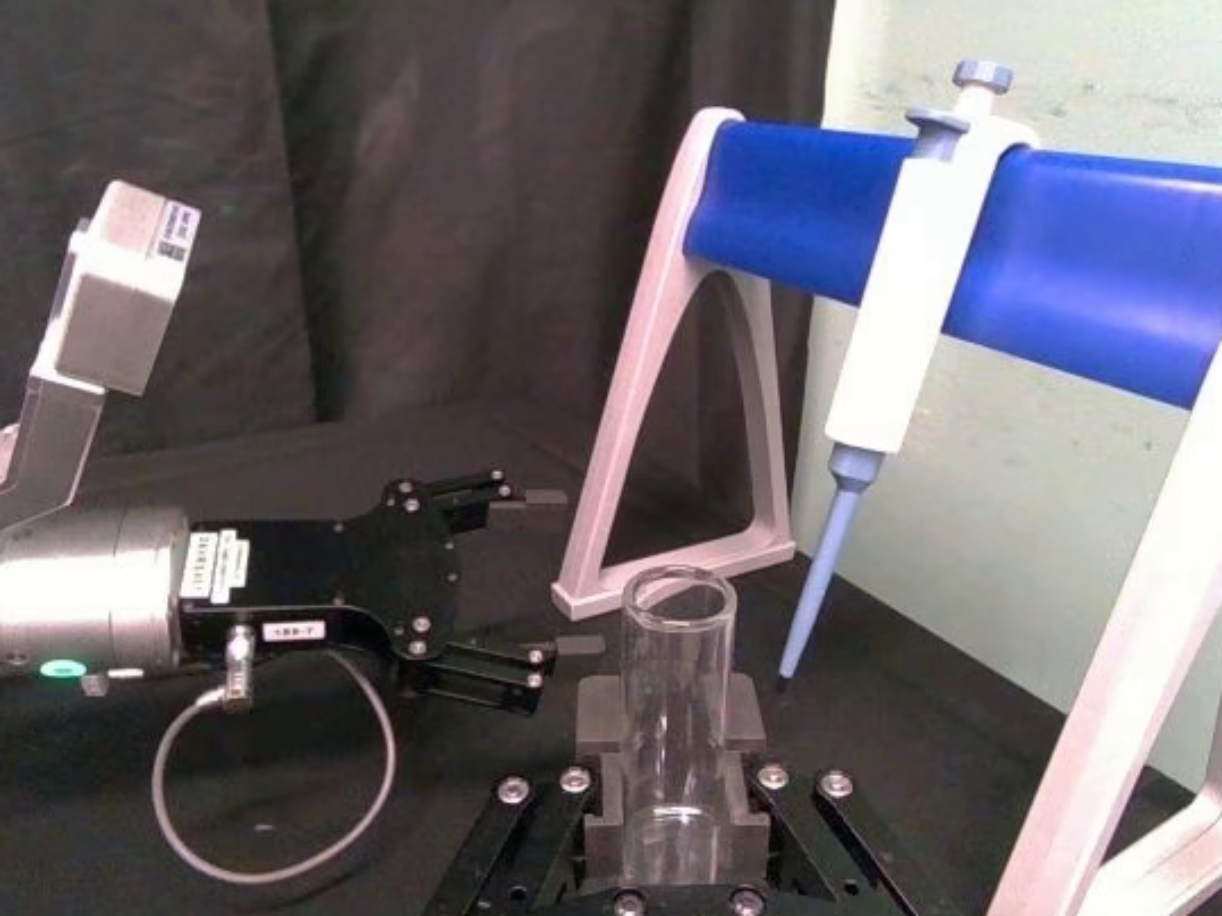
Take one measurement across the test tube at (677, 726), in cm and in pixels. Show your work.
Real size ≈ 1.6 cm
Edge pixels: (626, 726), (724, 726)
Size in pixels = 724 − 626 = 98 px
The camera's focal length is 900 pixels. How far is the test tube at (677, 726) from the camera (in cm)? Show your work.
Distance from the camera = focal length × real size ÷ size in pixels = 900 × 1.6 ÷ 98 = 14.7 cm
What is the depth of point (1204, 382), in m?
0.245
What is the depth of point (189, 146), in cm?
62.5
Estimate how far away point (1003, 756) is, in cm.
42.1
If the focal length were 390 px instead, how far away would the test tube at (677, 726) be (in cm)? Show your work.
Distance from the camera = focal length × real size ÷ size in pixels = 390 × 1.6 ÷ 98 = 6.4 cm
